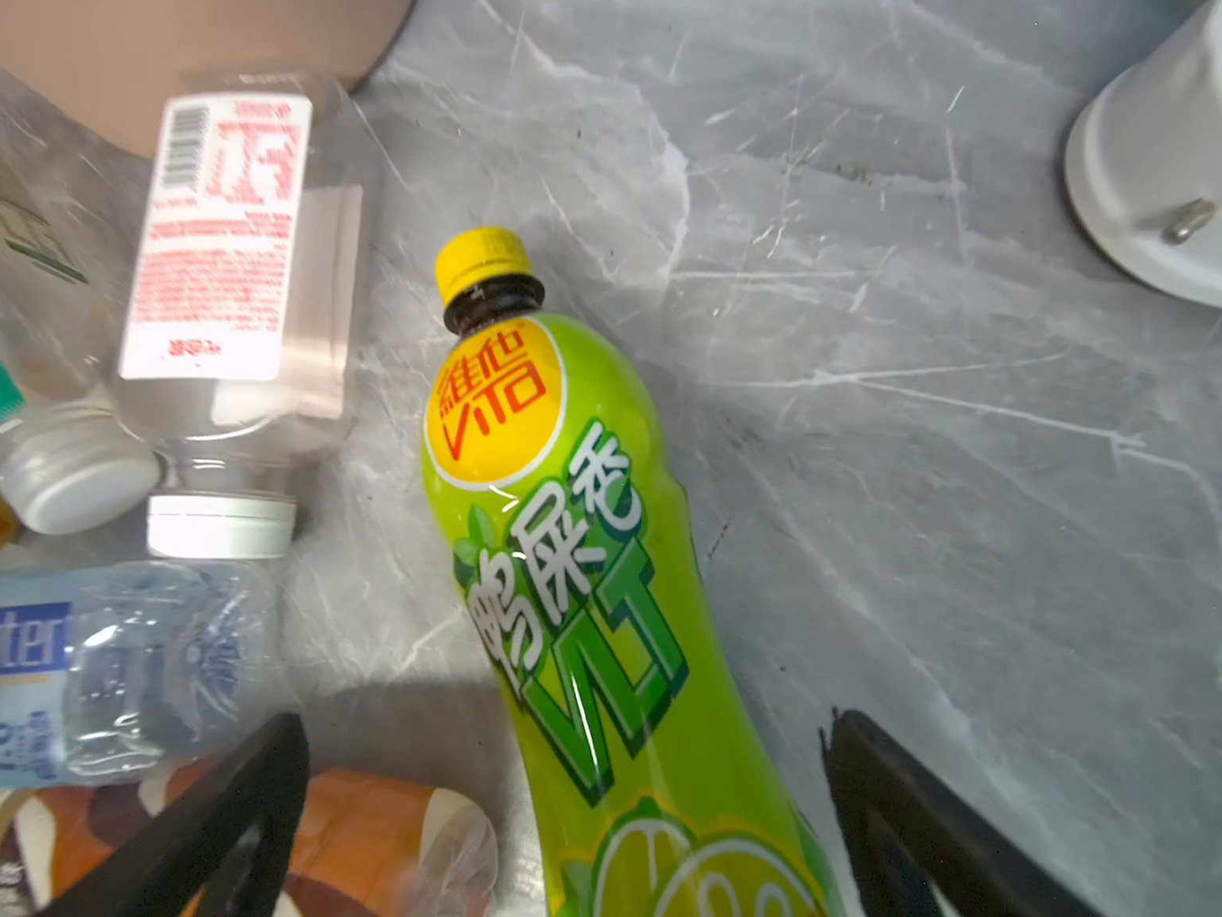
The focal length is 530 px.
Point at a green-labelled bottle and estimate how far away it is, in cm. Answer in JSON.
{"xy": [675, 833], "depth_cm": 10.8}
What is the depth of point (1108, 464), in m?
0.17
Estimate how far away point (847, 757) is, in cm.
8.9
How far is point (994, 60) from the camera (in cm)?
19.8
